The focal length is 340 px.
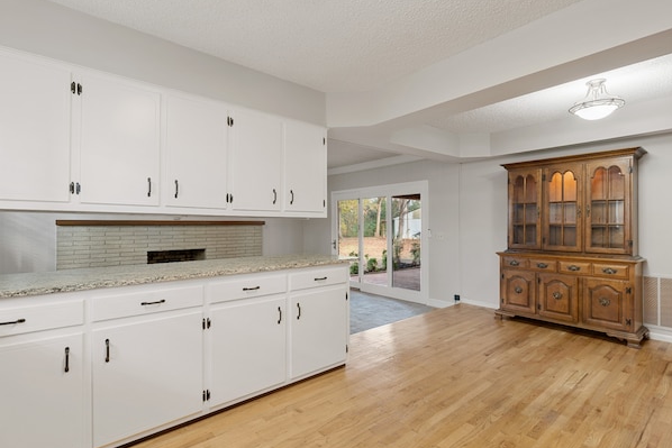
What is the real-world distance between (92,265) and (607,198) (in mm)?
6742

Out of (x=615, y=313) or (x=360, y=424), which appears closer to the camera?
(x=360, y=424)

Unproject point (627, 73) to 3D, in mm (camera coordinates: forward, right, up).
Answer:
(2865, 2459, 1269)

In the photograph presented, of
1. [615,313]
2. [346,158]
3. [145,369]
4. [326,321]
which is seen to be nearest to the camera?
[145,369]

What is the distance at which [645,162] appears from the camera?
385 cm

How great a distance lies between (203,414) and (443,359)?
84.1 inches

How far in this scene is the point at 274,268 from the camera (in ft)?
8.56

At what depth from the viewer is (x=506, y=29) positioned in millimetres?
2249

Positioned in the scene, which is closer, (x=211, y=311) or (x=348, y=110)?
(x=211, y=311)

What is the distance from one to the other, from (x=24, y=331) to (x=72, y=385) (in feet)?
1.20

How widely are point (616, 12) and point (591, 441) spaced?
2.47 metres

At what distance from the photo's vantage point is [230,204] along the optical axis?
2.69 m

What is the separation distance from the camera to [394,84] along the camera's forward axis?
310 centimetres

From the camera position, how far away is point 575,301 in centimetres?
394

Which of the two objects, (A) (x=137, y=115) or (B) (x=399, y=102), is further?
(B) (x=399, y=102)

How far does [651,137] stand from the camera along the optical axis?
149 inches

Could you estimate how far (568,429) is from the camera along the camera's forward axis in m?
2.16

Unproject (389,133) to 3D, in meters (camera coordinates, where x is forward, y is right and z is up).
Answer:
(3.63, 0.57, 0.96)

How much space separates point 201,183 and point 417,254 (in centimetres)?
442

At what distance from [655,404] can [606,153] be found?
2.59 m

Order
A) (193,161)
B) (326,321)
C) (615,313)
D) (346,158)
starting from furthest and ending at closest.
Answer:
(346,158), (615,313), (326,321), (193,161)

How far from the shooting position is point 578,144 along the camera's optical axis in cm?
417

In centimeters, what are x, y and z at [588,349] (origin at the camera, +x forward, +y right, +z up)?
(349, 259, -129)
